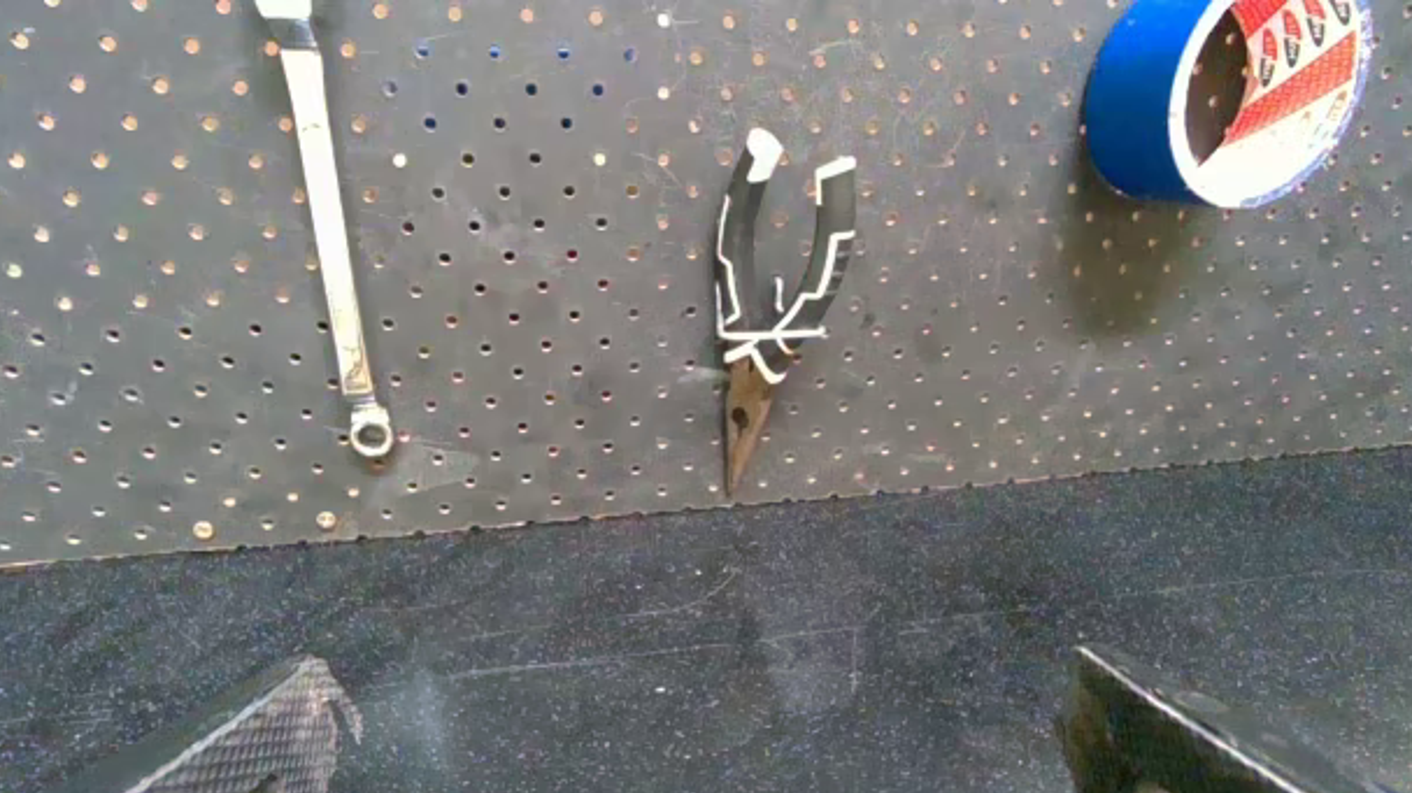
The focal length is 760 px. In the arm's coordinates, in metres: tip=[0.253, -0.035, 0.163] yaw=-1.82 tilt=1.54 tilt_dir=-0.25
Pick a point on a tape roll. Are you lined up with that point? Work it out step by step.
Tape roll: pixel (1308, 56)
Where the gripper would land if lowered straight down: below the picture
Error right in the picture ~ 0.235 m
Error up in the picture ~ 0.291 m
Picture right, in the arm's axes = (cos(yaw), sin(yaw)) = (cos(-1.82), sin(-1.82)) = (-0.247, -0.969)
Picture up, in the arm's axes = (-sin(yaw), cos(yaw)) = (0.969, -0.247)
Move = error right * picture right + error up * picture up = 0.235 * (-0.247, -0.969) + 0.291 * (0.969, -0.247) = (0.224, -0.300) m
Target = tip + move = (0.253, -0.035) + (0.224, -0.300) = (0.477, -0.335) m
Length of the move = sqrt(0.224**2 + (-0.300)**2) = 0.374 m
Lined up (within 0.02 m)? 0.374 >= 0.02, so no
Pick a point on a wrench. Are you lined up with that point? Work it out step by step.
Wrench: pixel (373, 426)
Where the gripper would land if lowered straight down: below the picture
Error right in the picture ~ -0.145 m
Error up in the picture ~ 0.214 m
Picture right, in the arm's axes = (cos(yaw), sin(yaw)) = (cos(-1.82), sin(-1.82)) = (-0.247, -0.969)
Picture up, in the arm's axes = (-sin(yaw), cos(yaw)) = (0.969, -0.247)
Move = error right * picture right + error up * picture up = -0.145 * (-0.247, -0.969) + 0.214 * (0.969, -0.247) = (0.243, 0.088) m
Target = tip + move = (0.253, -0.035) + (0.243, 0.088) = (0.496, 0.053) m
Length of the move = sqrt(0.243**2 + 0.088**2) = 0.258 m
Lined up (within 0.02 m)? 0.258 >= 0.02, so no
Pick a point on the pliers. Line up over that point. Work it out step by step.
Pliers: pixel (766, 324)
Where the gripper would land if lowered straight down: below the picture
Error right in the picture ~ 0.023 m
Error up in the picture ~ 0.245 m
Picture right, in the arm's axes = (cos(yaw), sin(yaw)) = (cos(-1.82), sin(-1.82)) = (-0.247, -0.969)
Picture up, in the arm's axes = (-sin(yaw), cos(yaw)) = (0.969, -0.247)
Move = error right * picture right + error up * picture up = 0.023 * (-0.247, -0.969) + 0.245 * (0.969, -0.247) = (0.232, -0.083) m
Target = tip + move = (0.253, -0.035) + (0.232, -0.083) = (0.485, -0.118) m
Length of the move = sqrt(0.232**2 + (-0.083)**2) = 0.246 m
Lined up already (within 0.02 m)? 0.246 >= 0.02, so no
